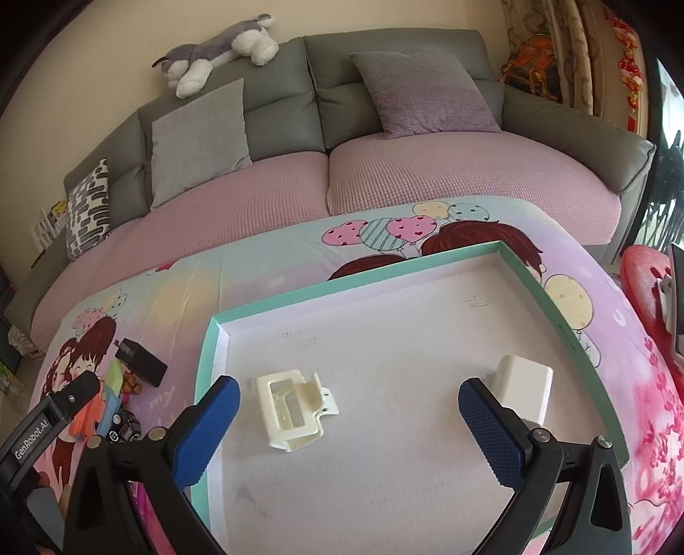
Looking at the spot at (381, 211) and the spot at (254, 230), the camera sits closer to the spot at (381, 211).
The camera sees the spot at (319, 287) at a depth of 8.9 inches.
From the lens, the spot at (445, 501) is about 4.7 inches away.
